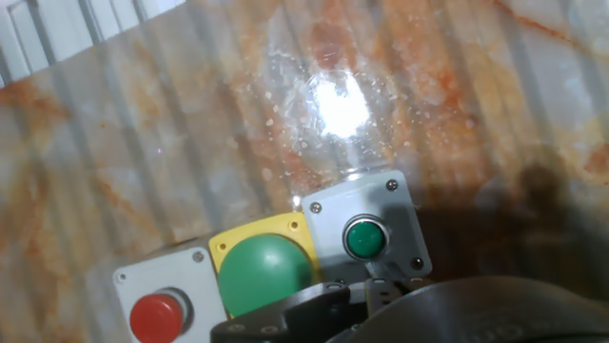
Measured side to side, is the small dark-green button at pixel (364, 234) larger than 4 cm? no
